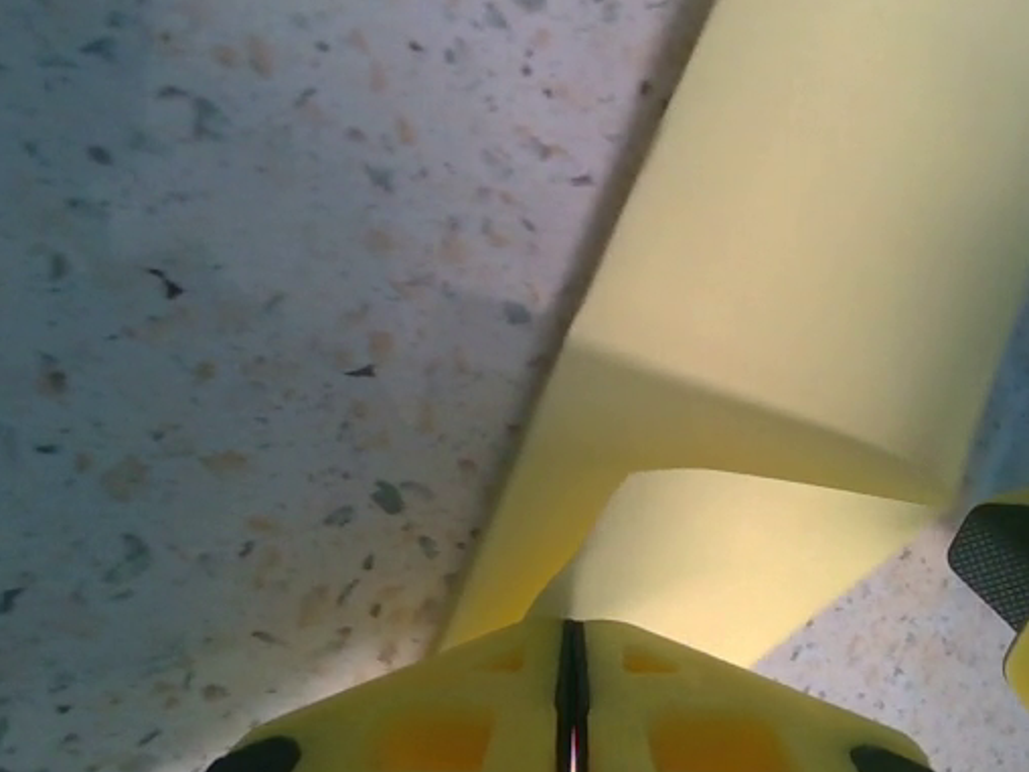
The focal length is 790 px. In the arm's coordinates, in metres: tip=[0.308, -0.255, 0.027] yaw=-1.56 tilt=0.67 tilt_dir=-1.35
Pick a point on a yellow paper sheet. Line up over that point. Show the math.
Yellow paper sheet: at (908, 63)
Spot straight below the gripper: (500, 592)
Gap right in the image ≈ 0.078 m
Gap up in the image ≈ 0.067 m
Image right, in the arm's axes = (cos(yaw), sin(yaw)) = (cos(-1.56), sin(-1.56)) = (0.011, -1.000)
Image up, in the arm's axes = (-sin(yaw), cos(yaw)) = (1.000, 0.011)
Move = gap right × image right + gap up × image up = 0.078 × (0.011, -1.000) + 0.067 × (1.000, 0.011) = (0.068, -0.077) m
Target = tip + move = (0.308, -0.255) + (0.068, -0.077) = (0.376, -0.332) m
Distance to move = √(0.068² + (-0.077)²) = 0.103 m
Lined up before moving (within 0.02 m)? 0.103 ≥ 0.02, so no
